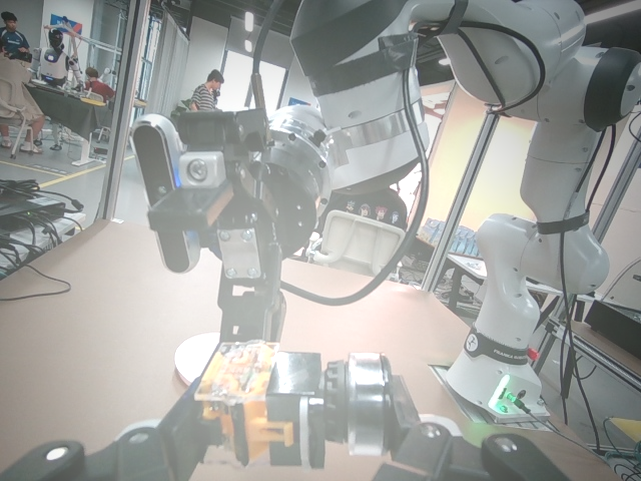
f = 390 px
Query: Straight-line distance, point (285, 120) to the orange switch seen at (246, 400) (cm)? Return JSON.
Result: {"estimate_cm": 27.0}
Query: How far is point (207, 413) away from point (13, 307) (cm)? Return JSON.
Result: {"estimate_cm": 77.6}
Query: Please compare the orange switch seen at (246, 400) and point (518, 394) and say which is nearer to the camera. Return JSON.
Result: {"estimate": "orange switch seen at (246, 400)"}
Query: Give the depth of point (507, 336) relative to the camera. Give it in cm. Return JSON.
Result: {"estimate_cm": 79.0}
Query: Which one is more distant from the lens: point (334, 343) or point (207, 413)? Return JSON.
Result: {"estimate": "point (334, 343)"}
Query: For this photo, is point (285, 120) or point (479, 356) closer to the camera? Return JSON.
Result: {"estimate": "point (285, 120)"}
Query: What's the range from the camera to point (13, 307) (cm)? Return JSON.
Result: {"estimate_cm": 69.9}
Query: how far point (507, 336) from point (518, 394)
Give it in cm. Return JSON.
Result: {"estimate_cm": 14.1}
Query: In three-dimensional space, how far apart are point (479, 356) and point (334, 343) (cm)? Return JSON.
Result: {"estimate_cm": 32.1}
